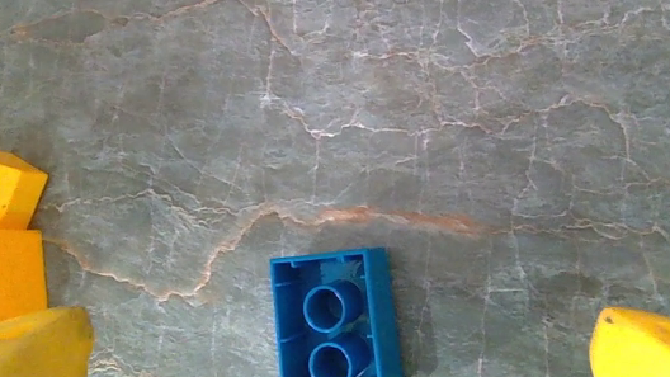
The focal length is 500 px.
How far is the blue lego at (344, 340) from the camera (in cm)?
14.7
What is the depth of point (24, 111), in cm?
23.5
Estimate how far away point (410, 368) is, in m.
0.153
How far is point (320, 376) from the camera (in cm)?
14.2
